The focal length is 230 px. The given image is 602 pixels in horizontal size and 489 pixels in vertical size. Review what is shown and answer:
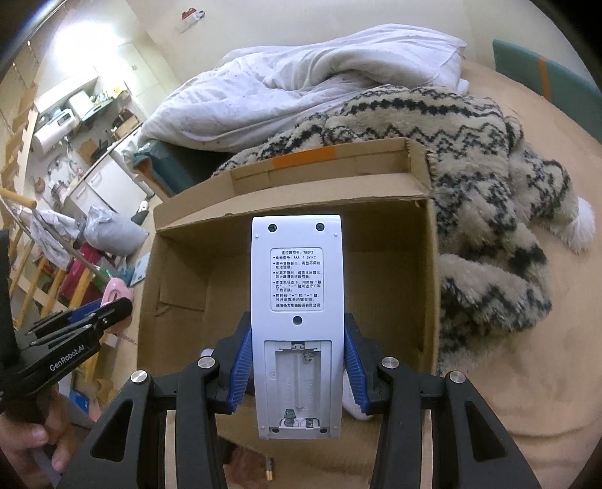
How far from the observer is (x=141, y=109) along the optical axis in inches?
77.72

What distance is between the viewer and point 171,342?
24.9 cm

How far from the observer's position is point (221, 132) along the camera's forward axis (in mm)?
461

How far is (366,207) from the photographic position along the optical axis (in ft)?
0.50

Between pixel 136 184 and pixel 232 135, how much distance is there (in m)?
2.54

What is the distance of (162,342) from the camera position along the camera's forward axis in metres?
0.24

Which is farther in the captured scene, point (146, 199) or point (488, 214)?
point (146, 199)

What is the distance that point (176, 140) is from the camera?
44.7 cm

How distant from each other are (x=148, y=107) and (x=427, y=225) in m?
3.49

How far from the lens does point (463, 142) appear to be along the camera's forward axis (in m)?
0.23

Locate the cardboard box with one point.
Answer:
(180,271)

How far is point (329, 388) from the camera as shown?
99 mm

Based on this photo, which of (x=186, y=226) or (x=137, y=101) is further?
(x=137, y=101)

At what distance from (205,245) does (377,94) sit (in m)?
0.38

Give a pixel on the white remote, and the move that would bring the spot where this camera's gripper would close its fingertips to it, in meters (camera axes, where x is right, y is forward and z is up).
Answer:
[297,301], offset (-0.002, -0.025, 0.018)

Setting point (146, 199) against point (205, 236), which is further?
point (146, 199)

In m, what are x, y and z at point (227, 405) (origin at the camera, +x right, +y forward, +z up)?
(-0.023, 0.062, -0.047)

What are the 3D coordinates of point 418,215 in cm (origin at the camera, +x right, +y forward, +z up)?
(8.5, 14.8, 3.2)

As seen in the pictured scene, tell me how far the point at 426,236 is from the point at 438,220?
0.358ft
